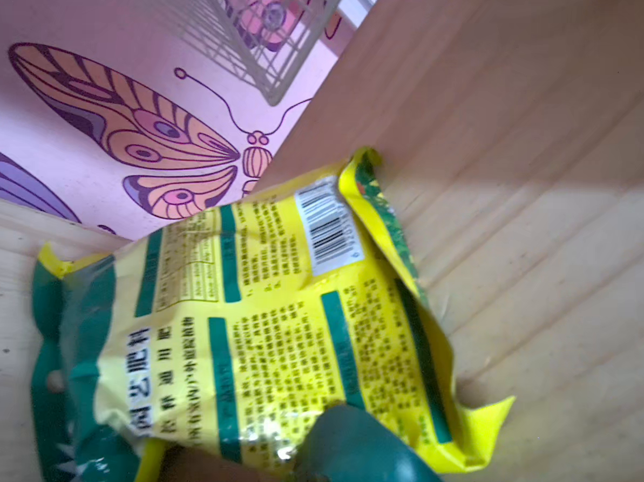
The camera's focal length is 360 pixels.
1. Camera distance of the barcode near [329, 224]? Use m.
0.124 m.
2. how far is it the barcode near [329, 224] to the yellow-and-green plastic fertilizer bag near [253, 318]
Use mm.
39 mm.
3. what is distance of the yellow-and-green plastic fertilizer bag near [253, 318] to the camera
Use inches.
4.6 in.
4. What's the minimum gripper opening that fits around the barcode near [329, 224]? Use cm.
1.7 cm.
